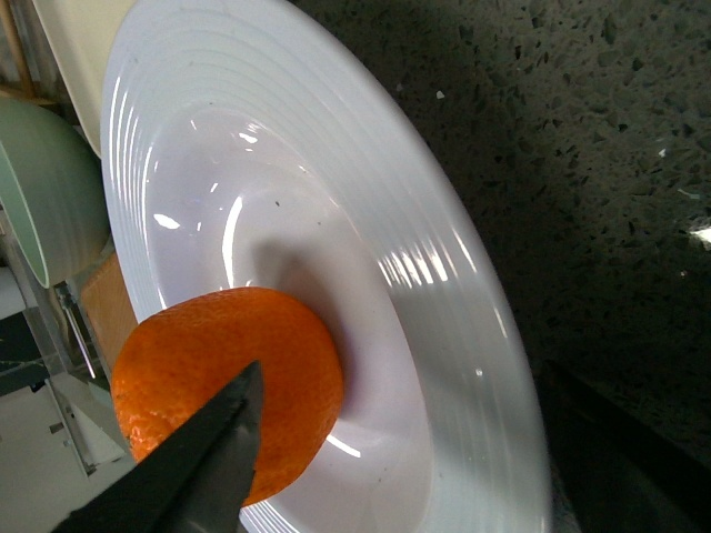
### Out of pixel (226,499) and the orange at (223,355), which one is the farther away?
The orange at (223,355) is the more distant one.

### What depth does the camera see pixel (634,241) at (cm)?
Its depth is about 8.1 cm.

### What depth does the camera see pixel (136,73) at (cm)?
Maybe 13.7 cm.

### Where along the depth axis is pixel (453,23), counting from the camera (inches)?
3.6 in from the camera.

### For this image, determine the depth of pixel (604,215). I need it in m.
Its depth is about 0.083 m.

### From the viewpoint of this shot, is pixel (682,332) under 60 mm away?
No.

